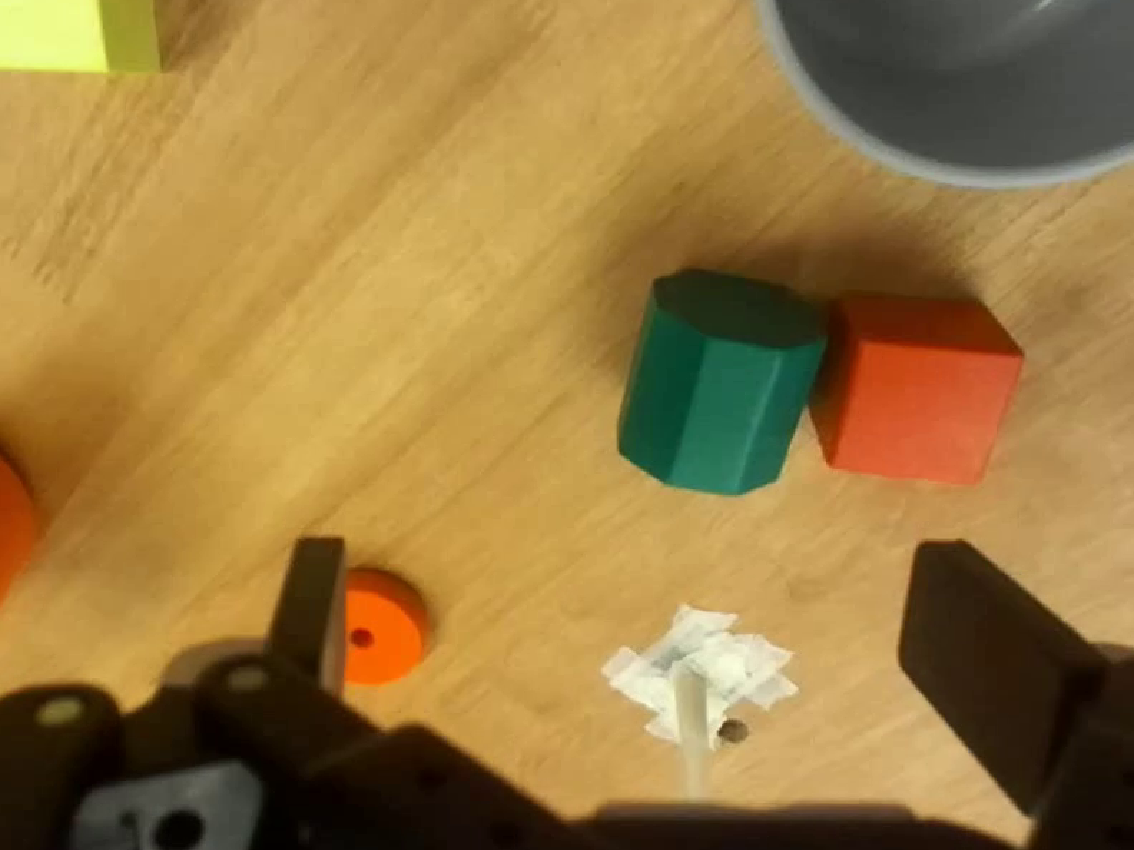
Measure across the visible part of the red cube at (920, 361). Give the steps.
True size ≈ 4.1 cm
Endpoints: (903, 479), (930, 298)
Size in the image = √((930 - 903)² + (479 - 298)²) = 183 px
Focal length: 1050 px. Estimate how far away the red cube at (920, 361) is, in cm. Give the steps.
Distance = focal length × true size / size in the image = 1050 × 4.1 / 183 = 23.5 cm
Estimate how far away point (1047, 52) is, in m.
0.200
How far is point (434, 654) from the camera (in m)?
0.316
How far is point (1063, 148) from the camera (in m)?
0.170
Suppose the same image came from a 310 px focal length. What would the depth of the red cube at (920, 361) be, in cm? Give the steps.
Distance = focal length × true size / size in the image = 310 × 4.1 / 183 = 6.9 cm
